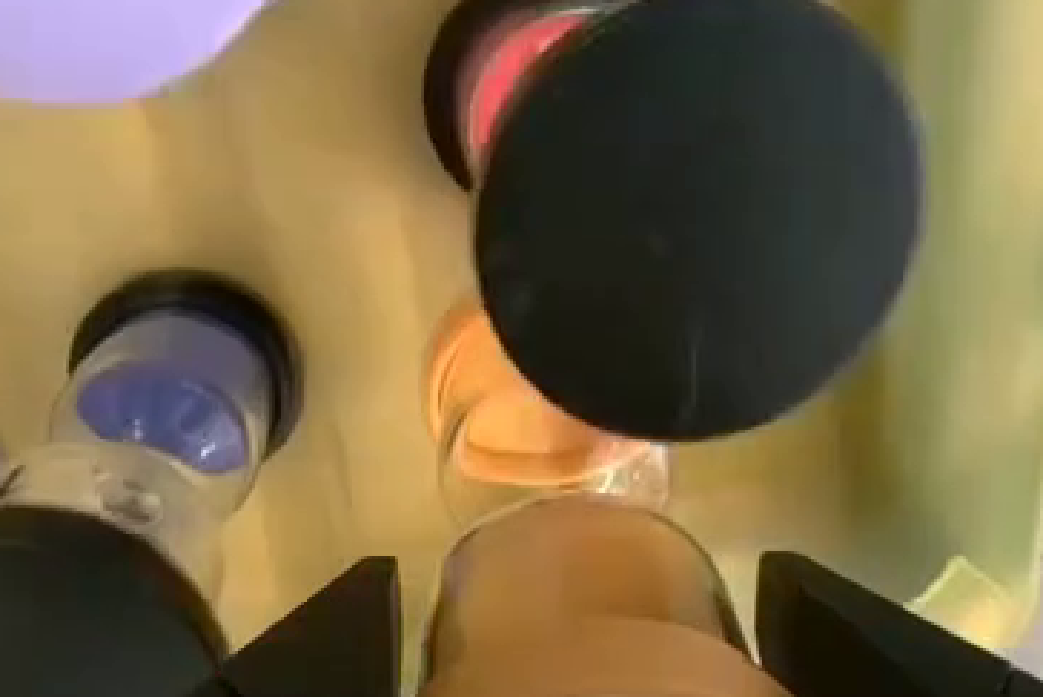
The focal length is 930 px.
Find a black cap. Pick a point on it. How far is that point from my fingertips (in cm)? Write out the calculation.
Where the fingertips would meet: at (596, 588), depth ≈ 10.9 cm
Black cap: at (703, 196), depth ≈ 8.7 cm
Forward = object depth − fingertip depth = 8.7 − 10.9 = -2.2 cm
Right of the fingertips ≈ 0.8 cm
Down from the fingertips ≈ -4.1 cm
Total distance = √(forward² + right² + down²) = √((-2.2)² + 0.8² + (-4.1)²) = 4.7 cm
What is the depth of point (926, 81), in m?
0.160
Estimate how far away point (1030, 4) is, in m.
0.134
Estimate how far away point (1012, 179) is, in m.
0.145
